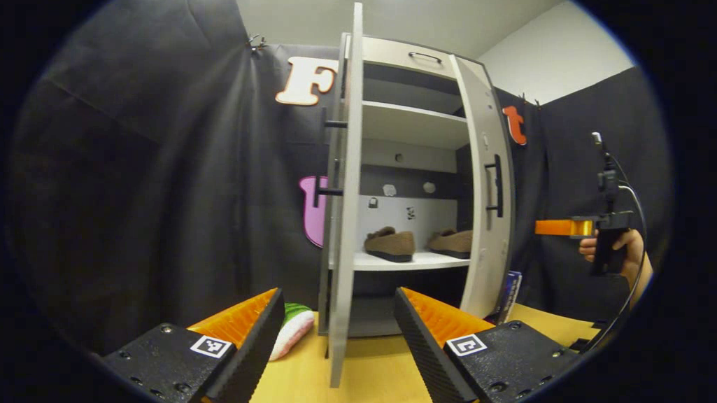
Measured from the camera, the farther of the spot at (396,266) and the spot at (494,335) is the spot at (396,266).
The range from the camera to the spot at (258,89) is 78.8 centimeters.
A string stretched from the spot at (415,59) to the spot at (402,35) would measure 152.0 centimeters.
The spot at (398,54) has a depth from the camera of 53.9 centimeters.
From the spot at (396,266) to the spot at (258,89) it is 93.8 centimeters.
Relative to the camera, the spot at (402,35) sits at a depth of 145.6 centimeters.
